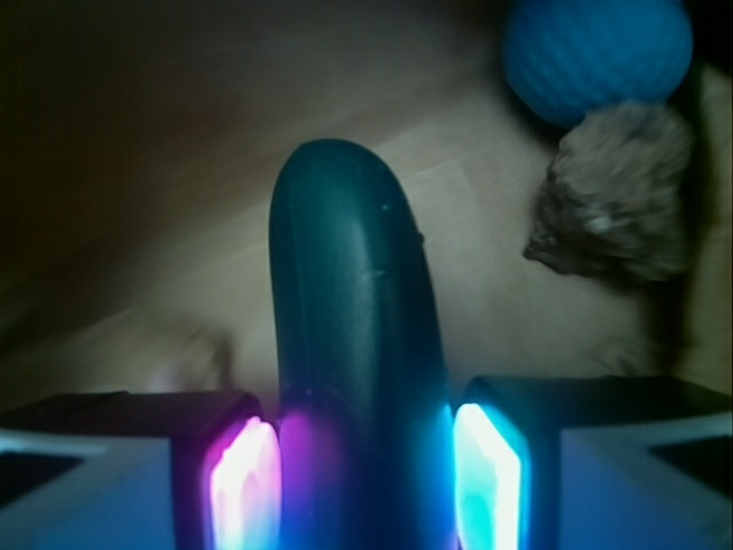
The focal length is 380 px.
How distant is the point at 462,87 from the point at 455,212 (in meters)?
0.034

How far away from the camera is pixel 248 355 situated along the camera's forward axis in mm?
102

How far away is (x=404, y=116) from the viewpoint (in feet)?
0.337

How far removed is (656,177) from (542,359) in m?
0.051

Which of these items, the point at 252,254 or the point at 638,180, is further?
the point at 252,254

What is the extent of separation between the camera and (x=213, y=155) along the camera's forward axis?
0.309 ft

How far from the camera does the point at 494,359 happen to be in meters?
0.101

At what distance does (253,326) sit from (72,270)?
53 millimetres

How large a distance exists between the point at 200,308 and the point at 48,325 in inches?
1.81

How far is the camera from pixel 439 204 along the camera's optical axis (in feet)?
0.345

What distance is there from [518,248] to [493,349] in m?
0.028

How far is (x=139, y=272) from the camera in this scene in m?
0.102

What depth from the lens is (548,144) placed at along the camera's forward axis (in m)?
0.106

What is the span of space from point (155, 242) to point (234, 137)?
37 millimetres

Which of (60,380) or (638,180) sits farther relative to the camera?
(60,380)

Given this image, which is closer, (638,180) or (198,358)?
(638,180)

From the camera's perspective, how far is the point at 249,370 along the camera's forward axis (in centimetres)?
10.2

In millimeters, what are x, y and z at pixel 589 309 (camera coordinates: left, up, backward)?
(-60, -9, -102)

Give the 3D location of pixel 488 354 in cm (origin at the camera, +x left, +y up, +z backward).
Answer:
(-3.3, -2.1, -10.1)

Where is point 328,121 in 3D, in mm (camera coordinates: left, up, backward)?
(10, 40, -98)

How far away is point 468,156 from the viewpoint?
0.347ft
